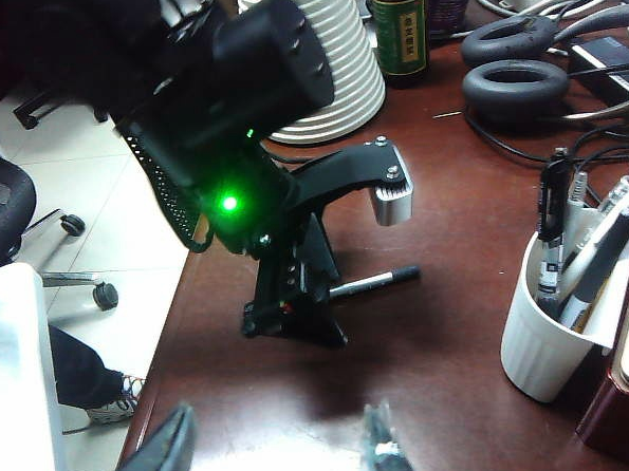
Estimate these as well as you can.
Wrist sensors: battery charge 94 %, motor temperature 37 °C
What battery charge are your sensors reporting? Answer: My battery charge is reported as 94 %.
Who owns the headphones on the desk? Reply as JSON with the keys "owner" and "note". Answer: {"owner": null, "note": "The photo can't show who owns them."}
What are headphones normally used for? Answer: Listening to audio
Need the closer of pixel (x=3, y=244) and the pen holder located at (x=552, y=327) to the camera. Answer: The pen holder located at (x=552, y=327).
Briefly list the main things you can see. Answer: Robot arm, pens, white cup, headphones, green can, cables, desk, chair parts
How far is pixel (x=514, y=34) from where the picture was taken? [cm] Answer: About 54.3 centimetres.
